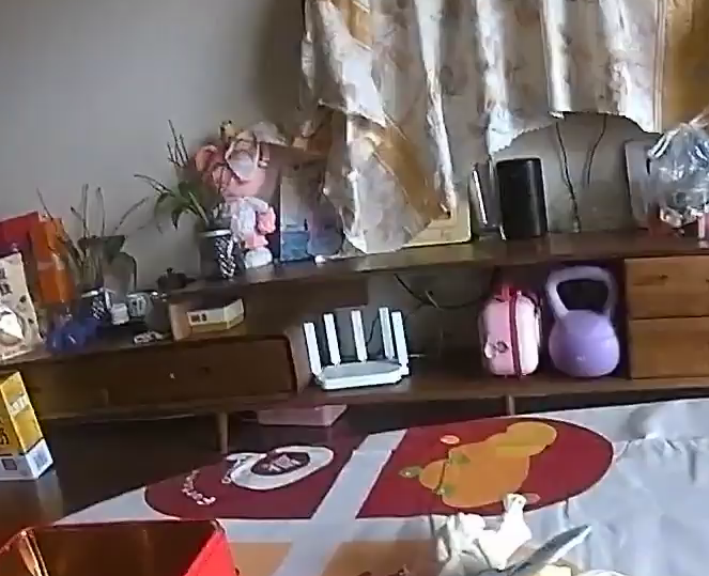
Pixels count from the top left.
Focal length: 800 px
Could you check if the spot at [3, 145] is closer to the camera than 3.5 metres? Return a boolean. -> true
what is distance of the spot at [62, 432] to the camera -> Maybe 2.52 metres.
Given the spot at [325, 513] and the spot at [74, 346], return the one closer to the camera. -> It looks like the spot at [325, 513] is nearer.
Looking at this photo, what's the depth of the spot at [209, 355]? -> Roughly 2.15 metres.
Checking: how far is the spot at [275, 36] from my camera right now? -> Looks like 2.26 metres.
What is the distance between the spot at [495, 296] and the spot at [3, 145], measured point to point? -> Roughly 1.77 metres in a straight line.
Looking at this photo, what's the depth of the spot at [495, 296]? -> The spot at [495, 296] sits about 2.01 metres away.
